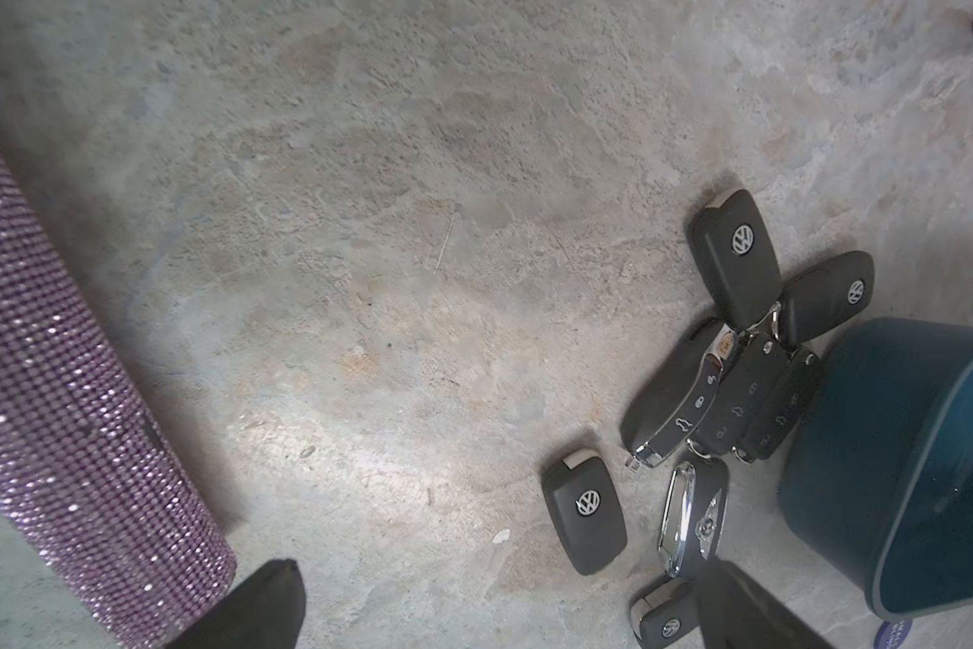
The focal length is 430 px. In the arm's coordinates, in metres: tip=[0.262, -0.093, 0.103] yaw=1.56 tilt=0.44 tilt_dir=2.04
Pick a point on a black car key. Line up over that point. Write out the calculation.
Black car key: pixel (827, 293)
Where the gripper would land: (416, 404)
Gap right in the image ≈ 0.212 m
Gap up in the image ≈ 0.032 m
Image right, in the arm's axes = (cos(yaw), sin(yaw)) = (cos(1.56), sin(1.56)) = (0.011, 1.000)
Image up, in the arm's axes = (-sin(yaw), cos(yaw)) = (-1.000, 0.011)
Move = gap right · image right + gap up · image up = 0.212 · (0.011, 1.000) + 0.032 · (-1.000, 0.011) = (-0.030, 0.212) m
New position = tip + move = (0.262, -0.093) + (-0.030, 0.212) = (0.232, 0.119) m
Distance to move = √((-0.030)² + 0.212²) = 0.214 m
Lined up already (within 0.02 m)? 0.214 ≥ 0.02, so no
